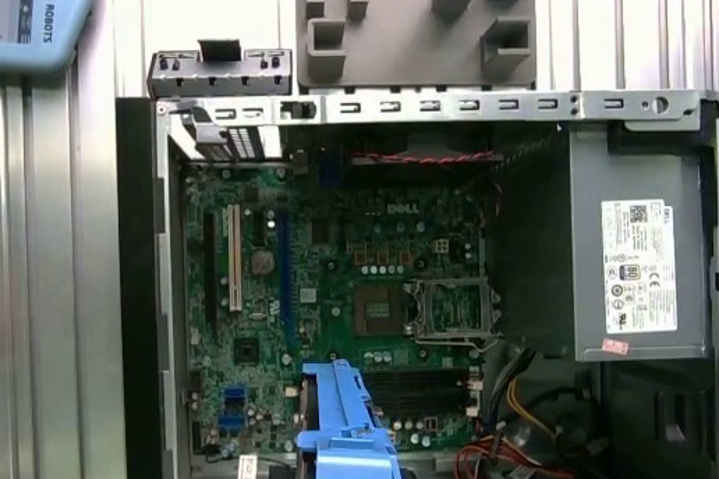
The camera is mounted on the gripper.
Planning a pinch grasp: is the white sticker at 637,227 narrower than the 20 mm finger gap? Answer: No.
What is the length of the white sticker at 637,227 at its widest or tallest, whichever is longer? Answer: Roughly 77 mm.
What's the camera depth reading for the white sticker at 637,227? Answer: Roughly 320 mm.
